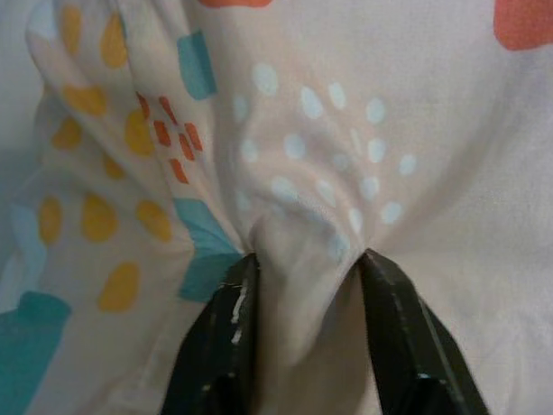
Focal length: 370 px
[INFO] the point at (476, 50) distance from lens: 9.5 cm
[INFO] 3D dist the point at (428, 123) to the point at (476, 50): 2.2 cm
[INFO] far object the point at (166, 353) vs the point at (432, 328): The point at (166, 353)
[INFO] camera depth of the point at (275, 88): 9.3 cm
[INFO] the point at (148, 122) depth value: 10.4 cm
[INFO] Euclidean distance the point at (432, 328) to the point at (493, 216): 4.9 cm
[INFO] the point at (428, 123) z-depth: 9.6 cm
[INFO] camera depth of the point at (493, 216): 10.6 cm
